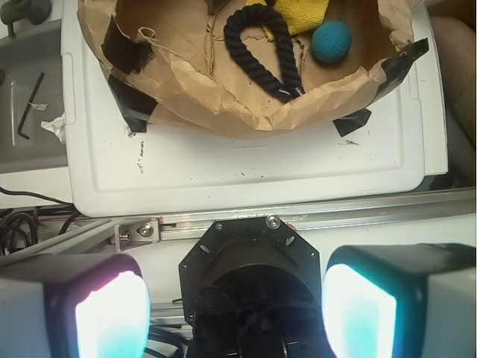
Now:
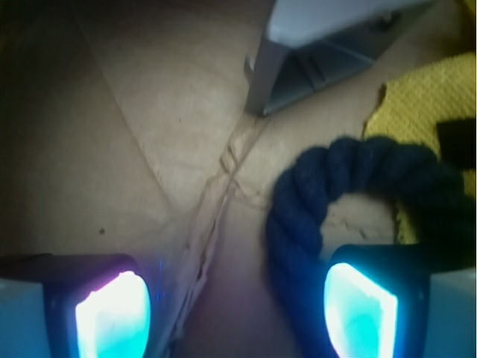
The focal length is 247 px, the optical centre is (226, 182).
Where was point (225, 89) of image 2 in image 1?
[201, 9]
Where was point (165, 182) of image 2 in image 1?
[192, 40]
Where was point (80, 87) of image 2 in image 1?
[156, 21]
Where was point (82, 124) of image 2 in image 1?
[162, 31]
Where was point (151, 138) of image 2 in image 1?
[184, 29]
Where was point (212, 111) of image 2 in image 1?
[199, 16]
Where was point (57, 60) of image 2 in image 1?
[144, 15]
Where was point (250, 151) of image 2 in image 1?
[214, 24]
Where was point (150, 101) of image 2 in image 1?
[180, 19]
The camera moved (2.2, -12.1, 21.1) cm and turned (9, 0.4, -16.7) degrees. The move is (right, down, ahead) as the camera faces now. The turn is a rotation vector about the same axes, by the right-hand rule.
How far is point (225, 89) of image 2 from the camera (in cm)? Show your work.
In image 1: (201, 9)
Lens distortion: too large to triangulate
Estimated depth: about 8.9 cm
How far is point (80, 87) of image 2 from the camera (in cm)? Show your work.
In image 1: (156, 21)
Lens distortion: too large to triangulate
Estimated depth: about 8.8 cm
